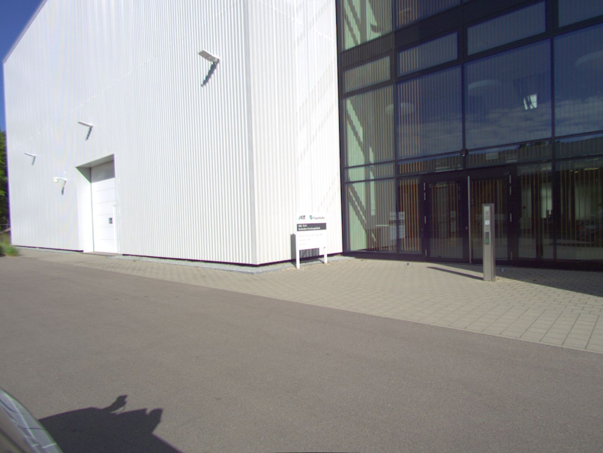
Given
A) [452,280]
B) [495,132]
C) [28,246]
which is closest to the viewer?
[452,280]

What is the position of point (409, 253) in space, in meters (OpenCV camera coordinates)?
(3.95, 0.95, 13.58)

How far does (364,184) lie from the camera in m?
14.1

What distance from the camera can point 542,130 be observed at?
8.71 meters

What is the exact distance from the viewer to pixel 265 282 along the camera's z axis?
27.5ft

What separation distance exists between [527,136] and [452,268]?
364 centimetres

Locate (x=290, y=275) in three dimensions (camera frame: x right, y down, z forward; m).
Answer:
(-0.25, 1.16, 9.24)

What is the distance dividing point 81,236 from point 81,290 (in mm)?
13391

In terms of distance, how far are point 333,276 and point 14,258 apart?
1831 centimetres

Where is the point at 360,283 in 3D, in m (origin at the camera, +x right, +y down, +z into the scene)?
(1.20, 1.12, 7.60)

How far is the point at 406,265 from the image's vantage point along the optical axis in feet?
33.3

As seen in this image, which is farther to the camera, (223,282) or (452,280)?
(223,282)

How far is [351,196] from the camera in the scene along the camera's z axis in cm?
1341

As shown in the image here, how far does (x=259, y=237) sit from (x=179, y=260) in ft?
14.6

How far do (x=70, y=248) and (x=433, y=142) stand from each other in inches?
774

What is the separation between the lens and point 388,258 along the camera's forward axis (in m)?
11.8

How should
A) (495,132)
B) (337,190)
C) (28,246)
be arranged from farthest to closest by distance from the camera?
(28,246)
(337,190)
(495,132)

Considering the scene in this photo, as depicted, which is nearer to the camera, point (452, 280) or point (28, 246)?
point (452, 280)

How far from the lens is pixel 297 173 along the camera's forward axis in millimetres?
11452

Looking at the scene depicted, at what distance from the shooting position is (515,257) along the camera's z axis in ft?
30.2

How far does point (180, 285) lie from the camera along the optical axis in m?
8.53

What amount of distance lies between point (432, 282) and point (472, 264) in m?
3.27

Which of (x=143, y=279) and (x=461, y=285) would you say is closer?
(x=461, y=285)
